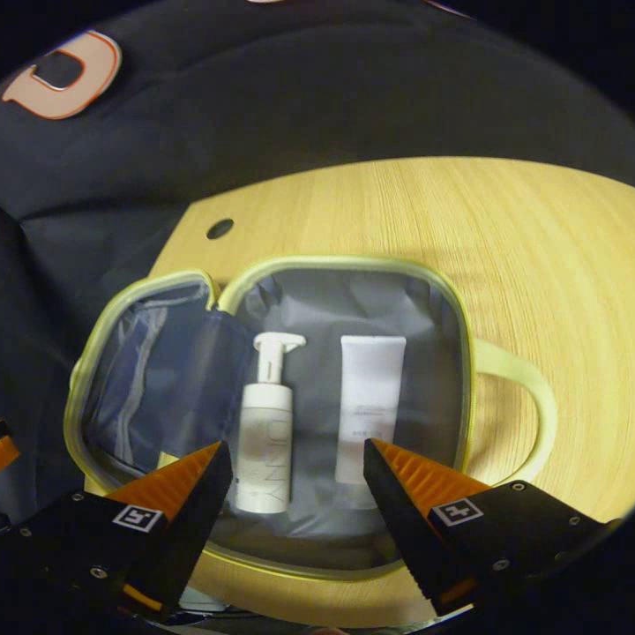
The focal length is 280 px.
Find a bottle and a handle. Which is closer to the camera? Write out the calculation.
Bottle: pixel (265, 408), depth ≈ 21.4 cm
Handle: pixel (496, 362), depth ≈ 17.9 cm
Depths: 17.9 < 21.4
Closer: handle
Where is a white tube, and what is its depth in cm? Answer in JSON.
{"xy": [370, 355], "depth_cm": 23.8}
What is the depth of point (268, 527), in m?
0.191
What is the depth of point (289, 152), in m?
0.370
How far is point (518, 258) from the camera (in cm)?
23.7
